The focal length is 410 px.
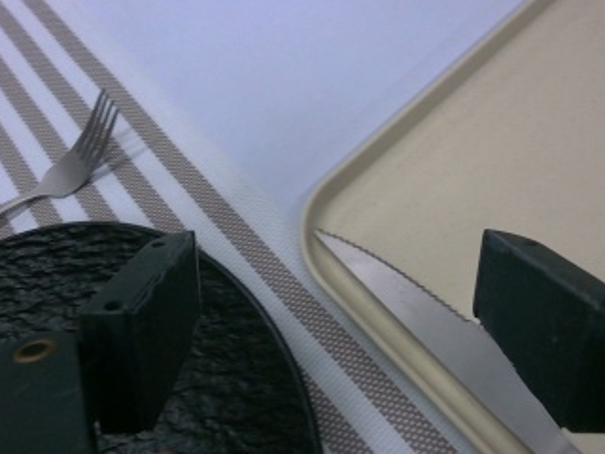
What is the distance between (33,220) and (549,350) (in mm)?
233

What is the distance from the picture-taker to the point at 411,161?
19.6 cm

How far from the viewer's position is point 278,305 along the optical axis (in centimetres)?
17.7

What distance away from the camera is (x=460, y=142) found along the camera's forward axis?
0.196 m

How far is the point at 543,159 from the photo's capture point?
0.612ft

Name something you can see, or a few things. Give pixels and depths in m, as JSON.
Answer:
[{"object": "knife", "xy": [433, 331], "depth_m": 0.164}]

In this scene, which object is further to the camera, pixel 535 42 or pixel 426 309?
pixel 535 42

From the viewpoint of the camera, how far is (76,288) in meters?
0.178

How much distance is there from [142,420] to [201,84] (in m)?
0.205

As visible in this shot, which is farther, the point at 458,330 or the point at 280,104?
the point at 280,104

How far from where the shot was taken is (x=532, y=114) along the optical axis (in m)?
0.197

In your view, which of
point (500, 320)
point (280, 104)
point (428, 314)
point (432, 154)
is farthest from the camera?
point (280, 104)

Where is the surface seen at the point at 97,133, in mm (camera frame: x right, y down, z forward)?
(-113, -51, 225)

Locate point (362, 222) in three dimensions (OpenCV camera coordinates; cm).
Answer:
(2.7, -0.2, 18.7)

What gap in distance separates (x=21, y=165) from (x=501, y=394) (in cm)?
26.4

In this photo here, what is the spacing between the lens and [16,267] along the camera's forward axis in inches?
7.06

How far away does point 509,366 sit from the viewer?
0.510 ft
